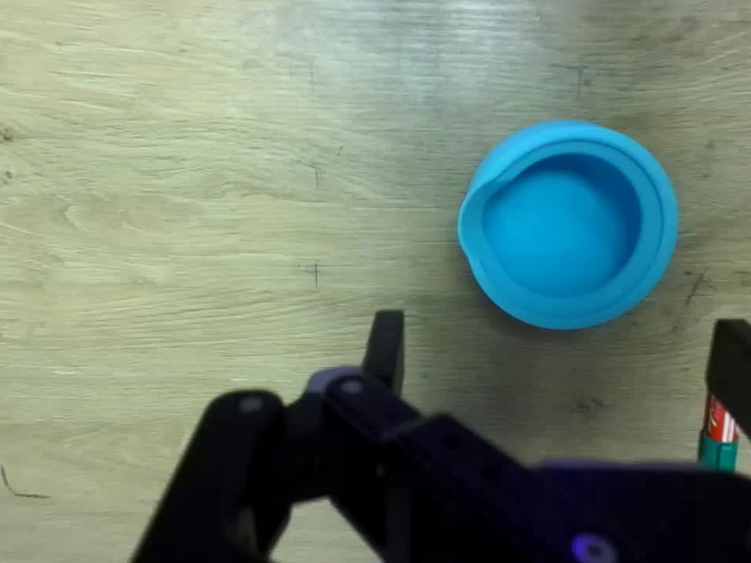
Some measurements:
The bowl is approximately 0.102 metres in width.
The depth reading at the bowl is 0.305 metres.
